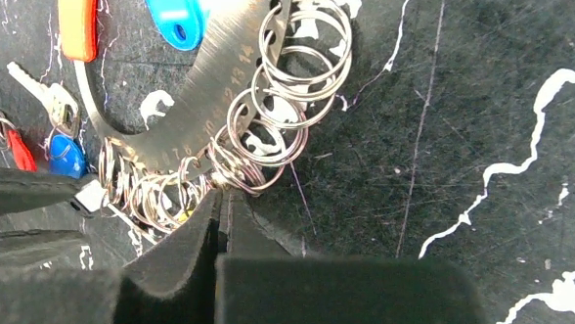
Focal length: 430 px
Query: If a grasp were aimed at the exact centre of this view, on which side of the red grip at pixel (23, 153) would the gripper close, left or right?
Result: right
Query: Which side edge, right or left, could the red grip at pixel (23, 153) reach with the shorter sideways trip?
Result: left
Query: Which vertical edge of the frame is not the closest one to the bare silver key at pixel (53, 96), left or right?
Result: right
